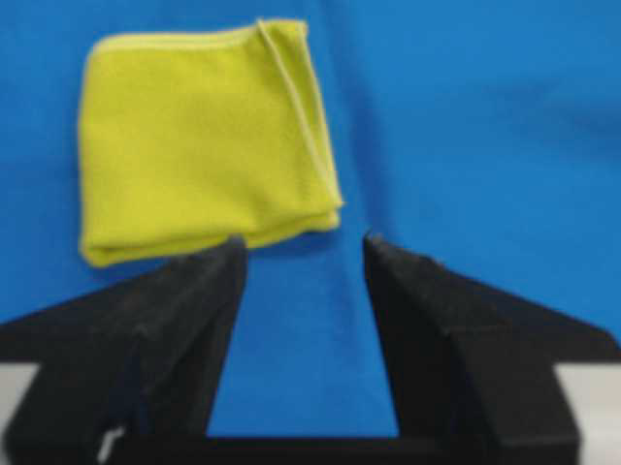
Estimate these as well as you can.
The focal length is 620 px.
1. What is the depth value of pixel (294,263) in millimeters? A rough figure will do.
It's roughly 334 millimeters from the lens.
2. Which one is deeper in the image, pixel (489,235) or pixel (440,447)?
That would be pixel (489,235).
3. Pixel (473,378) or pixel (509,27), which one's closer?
Pixel (473,378) is nearer.
